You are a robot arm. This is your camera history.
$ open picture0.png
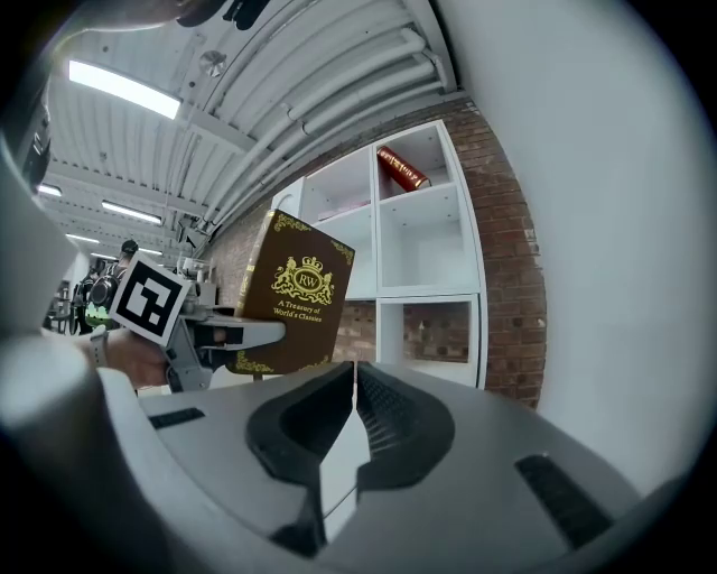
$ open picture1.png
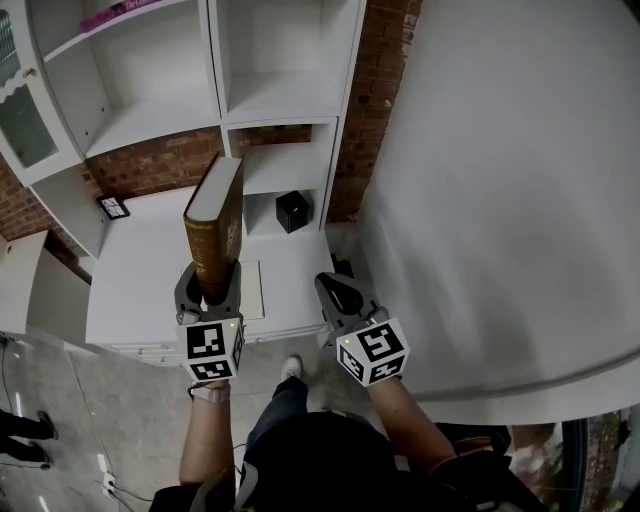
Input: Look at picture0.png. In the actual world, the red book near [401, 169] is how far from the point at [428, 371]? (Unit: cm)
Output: 68.5 cm
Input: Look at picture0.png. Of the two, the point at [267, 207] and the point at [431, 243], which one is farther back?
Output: the point at [267, 207]
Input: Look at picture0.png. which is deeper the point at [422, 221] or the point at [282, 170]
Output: the point at [282, 170]
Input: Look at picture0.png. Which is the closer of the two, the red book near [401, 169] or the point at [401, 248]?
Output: the red book near [401, 169]
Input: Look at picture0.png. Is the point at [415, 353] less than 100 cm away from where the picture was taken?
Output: yep
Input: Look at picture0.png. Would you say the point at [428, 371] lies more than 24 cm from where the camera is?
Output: yep
